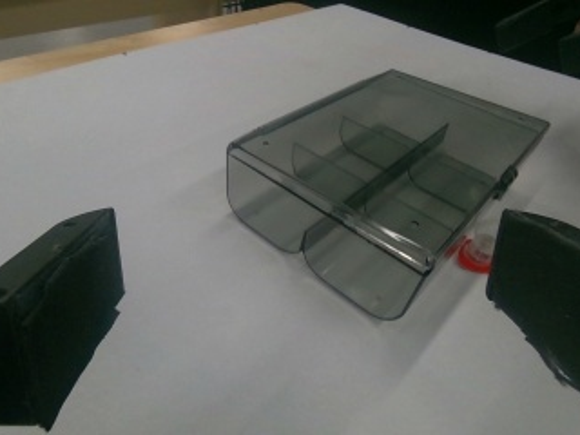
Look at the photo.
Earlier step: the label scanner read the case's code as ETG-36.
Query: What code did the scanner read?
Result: ETG-36
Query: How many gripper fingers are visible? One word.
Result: Two
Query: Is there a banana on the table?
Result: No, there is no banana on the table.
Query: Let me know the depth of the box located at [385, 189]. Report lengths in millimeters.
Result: 268 mm.
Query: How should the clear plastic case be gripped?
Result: Gently, by its sides
